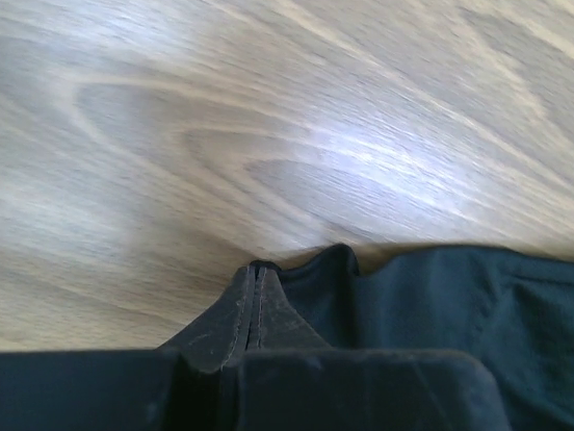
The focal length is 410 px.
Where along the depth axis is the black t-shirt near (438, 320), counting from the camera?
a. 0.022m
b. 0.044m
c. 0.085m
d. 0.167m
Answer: d
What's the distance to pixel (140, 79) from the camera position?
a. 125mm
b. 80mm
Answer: a
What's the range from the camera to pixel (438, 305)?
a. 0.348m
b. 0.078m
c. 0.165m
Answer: c
